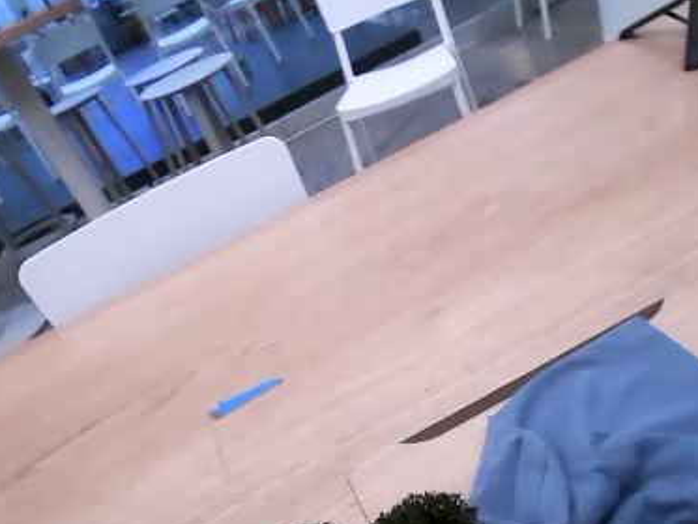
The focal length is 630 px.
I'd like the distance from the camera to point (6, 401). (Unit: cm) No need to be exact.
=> 66 centimeters
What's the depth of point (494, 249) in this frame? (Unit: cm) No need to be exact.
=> 56 centimeters
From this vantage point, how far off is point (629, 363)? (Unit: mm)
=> 396 millimeters
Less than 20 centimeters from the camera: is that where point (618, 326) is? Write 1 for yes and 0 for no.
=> 0
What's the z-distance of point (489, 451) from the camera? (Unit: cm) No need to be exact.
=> 37 centimeters
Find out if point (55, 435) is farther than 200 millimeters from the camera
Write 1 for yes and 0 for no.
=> 1
